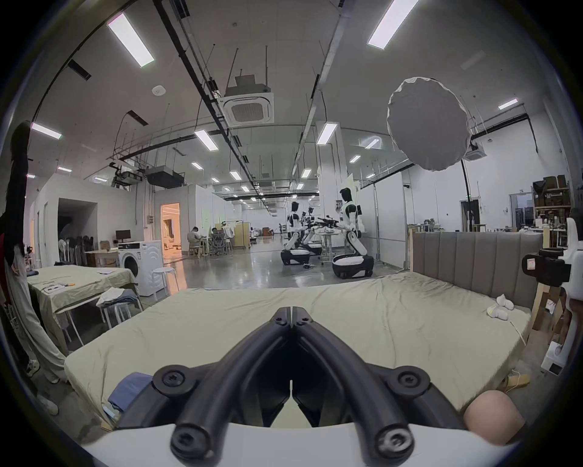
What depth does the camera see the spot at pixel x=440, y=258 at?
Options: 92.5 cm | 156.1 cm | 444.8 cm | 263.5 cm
92.5 cm

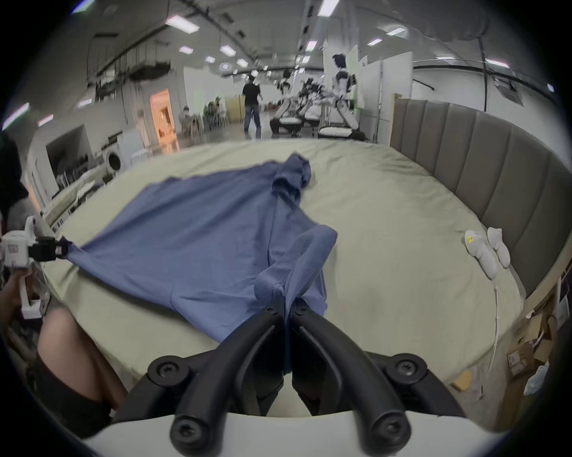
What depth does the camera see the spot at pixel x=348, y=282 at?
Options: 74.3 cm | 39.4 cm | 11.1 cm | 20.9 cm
20.9 cm

